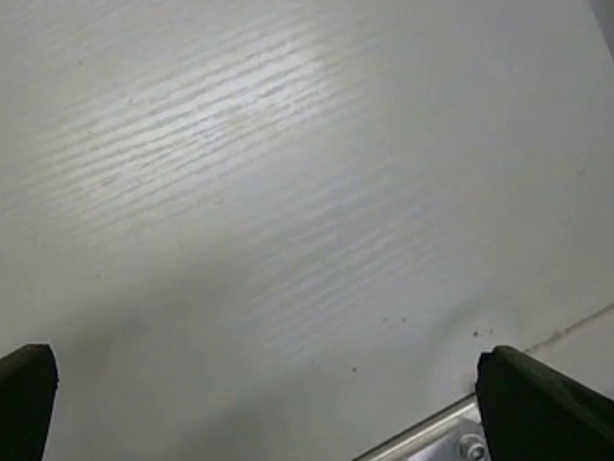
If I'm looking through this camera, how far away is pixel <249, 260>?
0.280 m
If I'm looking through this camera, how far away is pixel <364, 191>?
0.289 m
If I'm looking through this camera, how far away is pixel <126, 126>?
0.271 m
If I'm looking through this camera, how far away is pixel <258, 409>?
0.281 m
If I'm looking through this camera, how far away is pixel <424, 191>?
0.294 m
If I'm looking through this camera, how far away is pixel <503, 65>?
0.301 m
